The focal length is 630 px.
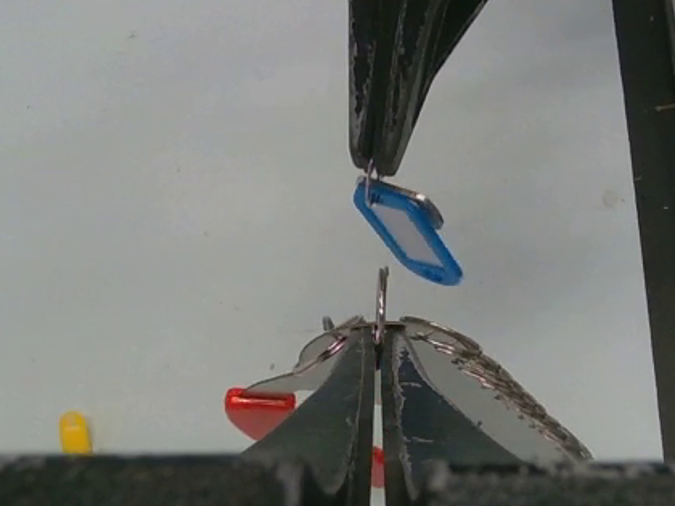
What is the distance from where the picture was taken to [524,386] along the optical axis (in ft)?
1.233

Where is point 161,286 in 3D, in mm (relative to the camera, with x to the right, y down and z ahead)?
(-140, 27, 513)

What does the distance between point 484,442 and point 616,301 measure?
335mm

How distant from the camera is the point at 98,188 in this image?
0.589 meters

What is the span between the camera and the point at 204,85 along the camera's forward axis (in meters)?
0.598

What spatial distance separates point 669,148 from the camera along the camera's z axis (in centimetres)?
41.5

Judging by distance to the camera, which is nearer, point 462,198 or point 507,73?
point 462,198

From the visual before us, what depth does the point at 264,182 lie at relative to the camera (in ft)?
1.713

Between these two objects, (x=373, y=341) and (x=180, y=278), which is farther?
(x=180, y=278)

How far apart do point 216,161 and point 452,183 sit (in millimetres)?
212

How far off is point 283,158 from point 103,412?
0.241 metres

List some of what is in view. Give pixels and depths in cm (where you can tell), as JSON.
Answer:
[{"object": "red tag", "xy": [261, 410]}, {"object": "blue key", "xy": [409, 233], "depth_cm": 16.9}]

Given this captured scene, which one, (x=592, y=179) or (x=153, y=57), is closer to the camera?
(x=592, y=179)

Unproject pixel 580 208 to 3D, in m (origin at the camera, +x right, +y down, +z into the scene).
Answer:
(0.165, -0.031, 0.414)

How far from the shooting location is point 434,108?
49.1 cm

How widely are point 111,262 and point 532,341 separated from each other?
35.3 cm

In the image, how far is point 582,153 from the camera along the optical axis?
1.414 ft

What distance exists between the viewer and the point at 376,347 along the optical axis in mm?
129
